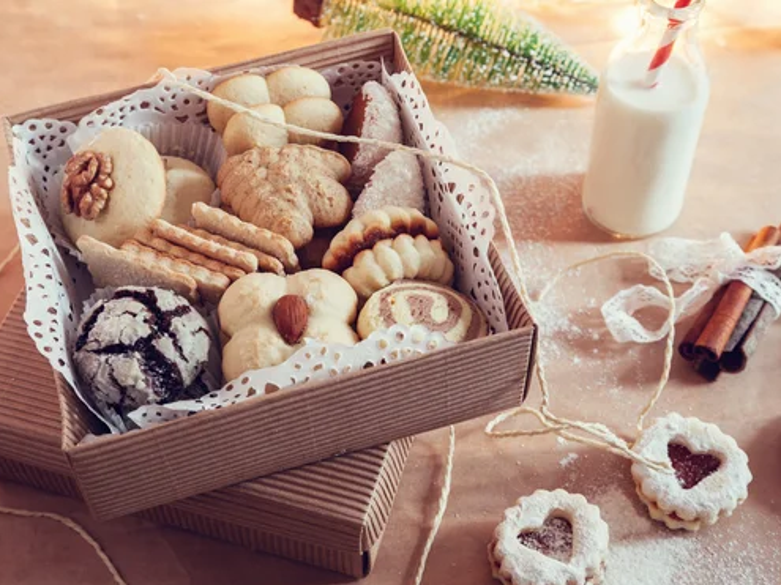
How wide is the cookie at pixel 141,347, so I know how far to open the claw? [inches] 2.0 inches
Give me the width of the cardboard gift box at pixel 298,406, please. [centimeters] 17.3 centimeters
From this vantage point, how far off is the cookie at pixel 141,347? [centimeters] 54.6 centimeters
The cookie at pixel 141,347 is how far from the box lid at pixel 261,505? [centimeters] 7.4 centimeters
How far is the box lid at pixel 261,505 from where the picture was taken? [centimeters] 54.5 centimeters
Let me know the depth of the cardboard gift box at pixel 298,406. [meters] 0.524 meters
